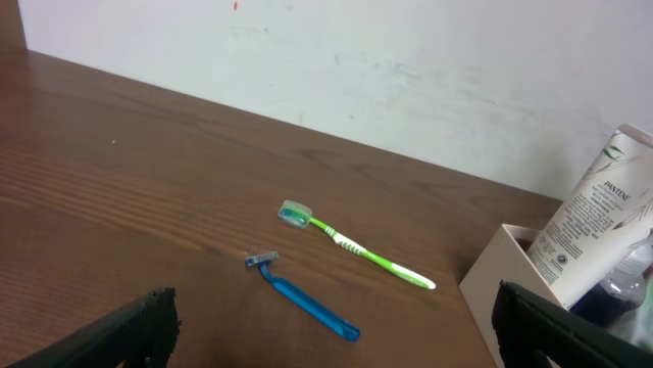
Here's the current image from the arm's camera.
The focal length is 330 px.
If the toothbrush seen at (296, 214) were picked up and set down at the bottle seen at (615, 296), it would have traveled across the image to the right.
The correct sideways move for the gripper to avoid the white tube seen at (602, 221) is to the left.
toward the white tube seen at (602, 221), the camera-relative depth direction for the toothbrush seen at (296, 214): closer
